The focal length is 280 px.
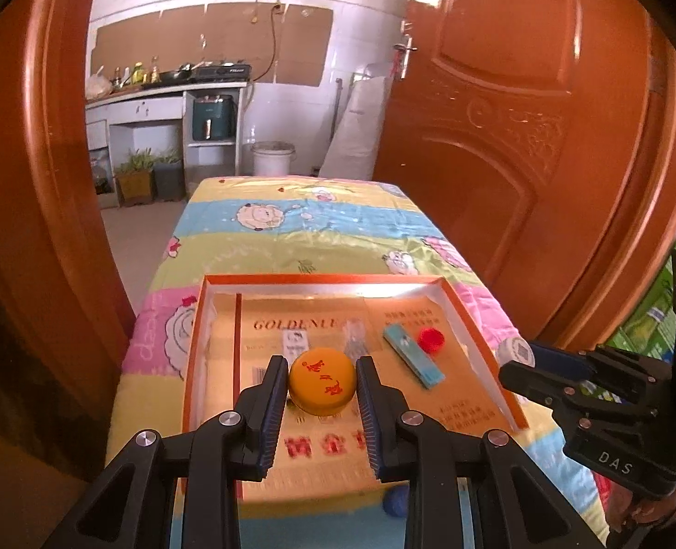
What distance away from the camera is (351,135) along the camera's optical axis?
1448mm

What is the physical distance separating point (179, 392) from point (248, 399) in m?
0.176

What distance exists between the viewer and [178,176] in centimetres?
148.2

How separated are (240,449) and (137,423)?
0.194m

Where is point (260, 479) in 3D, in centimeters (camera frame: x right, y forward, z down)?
(-2.1, 6.4, 5.8)

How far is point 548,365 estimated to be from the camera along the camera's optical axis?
0.149m

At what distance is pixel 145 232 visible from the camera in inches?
50.24

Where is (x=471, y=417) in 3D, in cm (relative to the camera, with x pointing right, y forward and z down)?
(13.2, 22.9, 13.6)

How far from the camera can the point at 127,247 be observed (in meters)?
1.155

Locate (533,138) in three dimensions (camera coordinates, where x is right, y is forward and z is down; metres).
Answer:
(0.469, 0.504, -0.329)

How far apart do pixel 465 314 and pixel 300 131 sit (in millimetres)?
1987

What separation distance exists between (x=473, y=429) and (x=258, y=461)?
233 mm

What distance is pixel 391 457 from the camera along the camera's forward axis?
2.61 inches

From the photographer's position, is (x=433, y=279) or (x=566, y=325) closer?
(x=433, y=279)

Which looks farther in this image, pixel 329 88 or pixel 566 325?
pixel 329 88

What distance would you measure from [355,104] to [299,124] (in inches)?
24.98

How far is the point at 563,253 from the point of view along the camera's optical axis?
0.503m

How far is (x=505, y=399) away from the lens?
0.778 feet

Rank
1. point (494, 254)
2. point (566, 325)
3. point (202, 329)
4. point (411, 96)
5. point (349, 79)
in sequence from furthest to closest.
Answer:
point (349, 79) > point (411, 96) > point (494, 254) > point (566, 325) > point (202, 329)

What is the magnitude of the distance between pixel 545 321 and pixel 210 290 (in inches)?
28.59

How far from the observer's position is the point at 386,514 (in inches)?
6.30

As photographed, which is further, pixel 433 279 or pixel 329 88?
pixel 329 88

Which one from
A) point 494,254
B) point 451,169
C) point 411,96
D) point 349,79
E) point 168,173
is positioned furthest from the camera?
point 349,79
